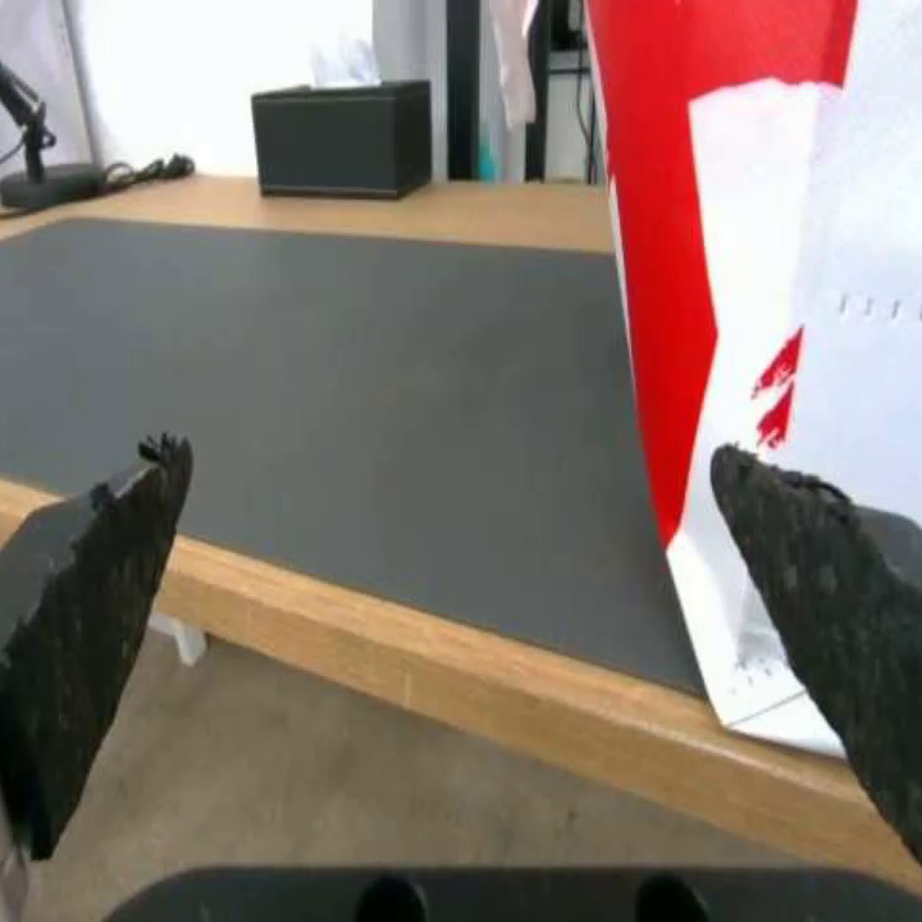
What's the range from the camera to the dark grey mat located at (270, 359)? Around 44.1 cm
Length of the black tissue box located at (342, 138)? Around 23.0 cm
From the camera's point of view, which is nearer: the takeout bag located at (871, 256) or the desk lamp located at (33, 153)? The takeout bag
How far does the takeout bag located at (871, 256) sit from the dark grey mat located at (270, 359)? Around 35.2 cm
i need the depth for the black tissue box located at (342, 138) Around 76.1 cm
